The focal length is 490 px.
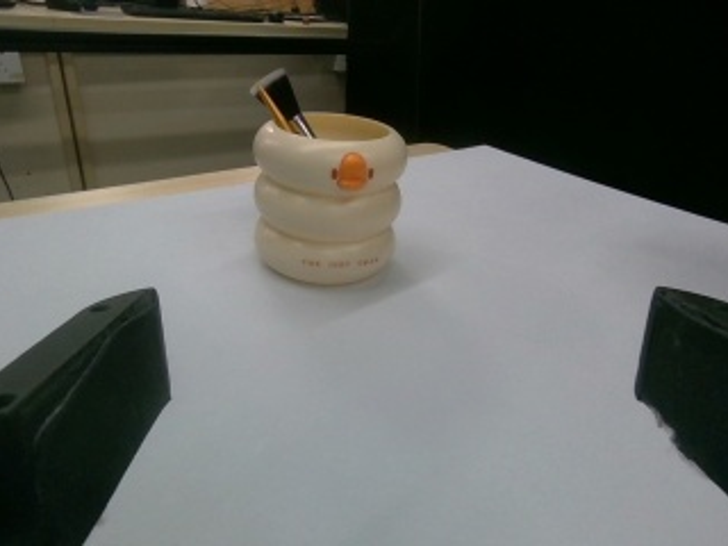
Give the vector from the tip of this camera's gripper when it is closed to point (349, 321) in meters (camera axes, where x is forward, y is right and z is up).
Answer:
(0.190, -0.017, -0.023)

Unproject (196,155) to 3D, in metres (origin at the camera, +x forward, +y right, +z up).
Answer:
(1.609, -0.554, 0.388)

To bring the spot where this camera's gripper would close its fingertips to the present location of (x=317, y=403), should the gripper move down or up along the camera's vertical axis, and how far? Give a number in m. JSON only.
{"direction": "down", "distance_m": 0.057}

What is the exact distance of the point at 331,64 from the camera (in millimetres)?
1776

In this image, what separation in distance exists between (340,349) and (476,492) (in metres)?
0.107

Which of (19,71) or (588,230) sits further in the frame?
(19,71)

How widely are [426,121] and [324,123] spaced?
126.6cm

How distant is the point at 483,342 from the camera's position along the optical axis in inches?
11.73

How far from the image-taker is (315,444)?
0.713 ft

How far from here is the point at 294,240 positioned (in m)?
0.322

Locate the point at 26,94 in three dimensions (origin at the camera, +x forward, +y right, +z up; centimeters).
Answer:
(123.7, -87.5, 46.3)

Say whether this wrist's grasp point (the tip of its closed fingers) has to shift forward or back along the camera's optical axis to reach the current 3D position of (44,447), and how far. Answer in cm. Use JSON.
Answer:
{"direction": "back", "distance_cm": 5.6}

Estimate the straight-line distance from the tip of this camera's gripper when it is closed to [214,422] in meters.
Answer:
0.146

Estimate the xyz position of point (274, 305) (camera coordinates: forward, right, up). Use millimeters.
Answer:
(309, -57, -21)

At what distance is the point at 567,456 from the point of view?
227 millimetres

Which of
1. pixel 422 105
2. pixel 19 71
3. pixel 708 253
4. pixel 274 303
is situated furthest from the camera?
pixel 422 105

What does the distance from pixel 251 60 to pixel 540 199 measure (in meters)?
1.336

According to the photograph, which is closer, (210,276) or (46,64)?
(210,276)

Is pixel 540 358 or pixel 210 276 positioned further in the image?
pixel 210 276

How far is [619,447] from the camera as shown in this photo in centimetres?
23.6

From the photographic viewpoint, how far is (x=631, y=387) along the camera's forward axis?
0.276 meters

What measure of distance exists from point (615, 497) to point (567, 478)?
1.9 centimetres

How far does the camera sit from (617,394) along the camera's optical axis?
0.883 feet

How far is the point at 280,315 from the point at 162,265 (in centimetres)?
10.2

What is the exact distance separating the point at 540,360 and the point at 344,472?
142 millimetres

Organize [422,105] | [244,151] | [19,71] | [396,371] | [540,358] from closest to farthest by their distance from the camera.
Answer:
1. [396,371]
2. [540,358]
3. [19,71]
4. [422,105]
5. [244,151]

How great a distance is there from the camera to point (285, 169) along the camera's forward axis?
29.8cm
